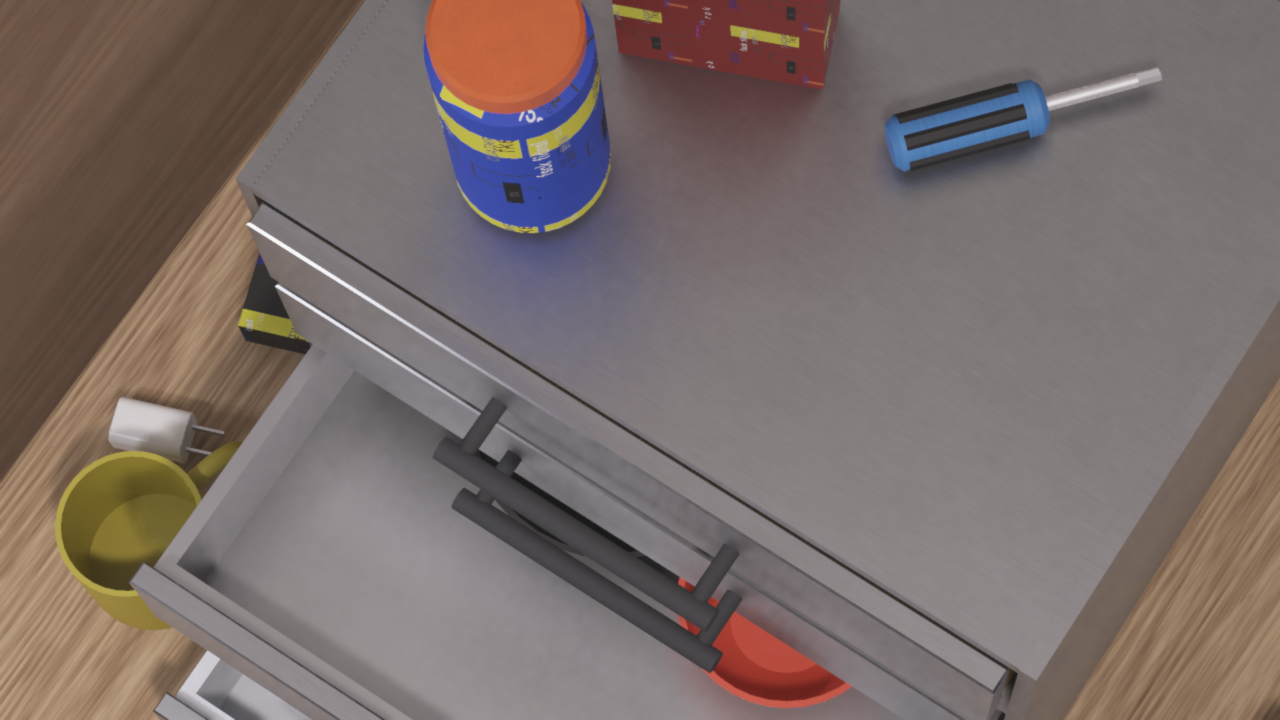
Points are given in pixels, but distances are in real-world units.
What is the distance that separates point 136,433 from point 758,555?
52.6cm

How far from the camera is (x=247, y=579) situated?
1641mm

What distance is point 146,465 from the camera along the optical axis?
178.0cm

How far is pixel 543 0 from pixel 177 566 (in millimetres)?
411

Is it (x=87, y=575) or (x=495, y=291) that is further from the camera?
(x=87, y=575)

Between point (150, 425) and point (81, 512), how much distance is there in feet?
0.21

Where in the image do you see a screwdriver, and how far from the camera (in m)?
(987,119), 1.405 m

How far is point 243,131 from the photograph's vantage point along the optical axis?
8.952 feet

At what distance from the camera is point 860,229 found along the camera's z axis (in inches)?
55.91

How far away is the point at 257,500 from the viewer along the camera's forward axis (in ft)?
5.40

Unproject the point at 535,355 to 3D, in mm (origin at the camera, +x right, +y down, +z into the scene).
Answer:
(-43, -2, 1410)

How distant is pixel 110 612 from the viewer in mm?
1801

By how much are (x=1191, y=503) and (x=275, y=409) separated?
18.27 inches

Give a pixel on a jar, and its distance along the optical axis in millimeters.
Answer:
[520, 107], 1292 millimeters

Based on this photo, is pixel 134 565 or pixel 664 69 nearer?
pixel 664 69

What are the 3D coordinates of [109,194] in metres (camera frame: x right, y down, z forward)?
(-0.420, -0.131, 2.718)

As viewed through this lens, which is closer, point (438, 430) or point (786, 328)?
point (786, 328)

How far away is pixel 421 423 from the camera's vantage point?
1.66 meters

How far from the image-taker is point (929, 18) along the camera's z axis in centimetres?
144.6
